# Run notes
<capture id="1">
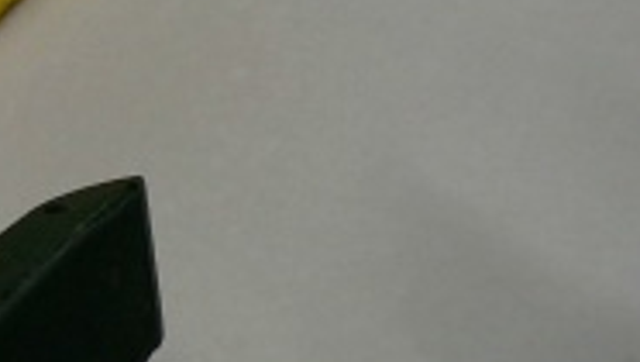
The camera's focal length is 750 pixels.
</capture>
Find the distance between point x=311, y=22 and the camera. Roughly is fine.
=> Approx. 21 cm.
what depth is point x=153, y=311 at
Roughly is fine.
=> Approx. 9 cm.
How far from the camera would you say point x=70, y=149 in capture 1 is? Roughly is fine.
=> Approx. 21 cm.
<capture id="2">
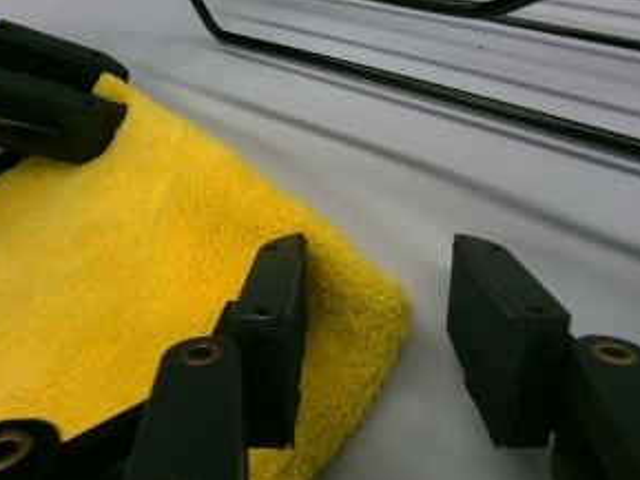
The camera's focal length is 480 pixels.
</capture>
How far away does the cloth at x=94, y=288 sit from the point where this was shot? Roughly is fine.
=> Approx. 12 cm.
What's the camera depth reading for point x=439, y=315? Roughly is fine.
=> Approx. 11 cm.
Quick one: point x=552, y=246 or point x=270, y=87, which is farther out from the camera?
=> Point x=270, y=87.
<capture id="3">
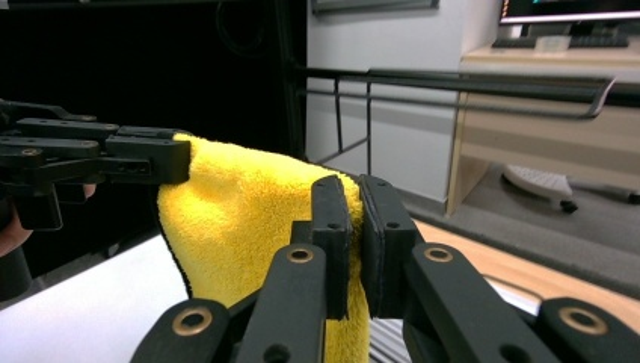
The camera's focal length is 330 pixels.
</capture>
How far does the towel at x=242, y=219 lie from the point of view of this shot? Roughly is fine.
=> Approx. 14 cm.
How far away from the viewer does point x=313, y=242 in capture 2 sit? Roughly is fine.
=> Approx. 10 cm.
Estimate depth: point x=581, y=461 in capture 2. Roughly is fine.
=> Approx. 6 cm.
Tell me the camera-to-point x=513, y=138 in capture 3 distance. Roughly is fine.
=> Approx. 130 cm.
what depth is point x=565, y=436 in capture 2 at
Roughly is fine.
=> Approx. 7 cm.
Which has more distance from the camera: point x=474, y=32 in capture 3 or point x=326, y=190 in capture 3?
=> Point x=474, y=32 in capture 3.
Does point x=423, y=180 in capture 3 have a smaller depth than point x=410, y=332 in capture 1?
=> No.
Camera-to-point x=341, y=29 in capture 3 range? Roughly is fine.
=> Approx. 157 cm.
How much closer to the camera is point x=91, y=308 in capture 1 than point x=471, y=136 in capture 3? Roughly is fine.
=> 133 cm.
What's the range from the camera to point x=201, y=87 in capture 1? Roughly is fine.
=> Approx. 21 cm.
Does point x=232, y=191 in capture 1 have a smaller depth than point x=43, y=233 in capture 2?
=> No.
